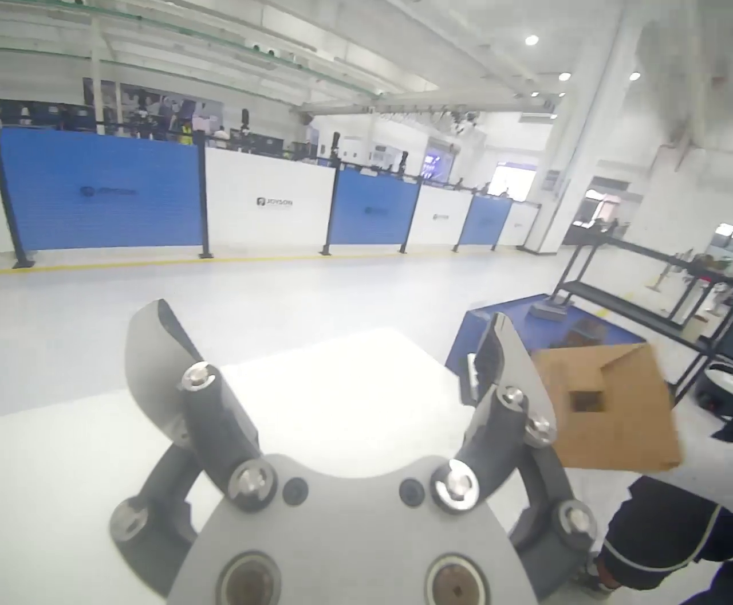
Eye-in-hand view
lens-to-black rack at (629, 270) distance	16.3 feet
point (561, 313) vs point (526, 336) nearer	point (526, 336)
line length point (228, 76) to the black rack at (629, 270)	27.3 feet
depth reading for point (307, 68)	16.8 feet
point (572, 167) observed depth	16.3 feet
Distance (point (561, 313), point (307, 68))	21.0 feet
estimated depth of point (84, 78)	11.6 feet
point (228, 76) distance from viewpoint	15.4 feet
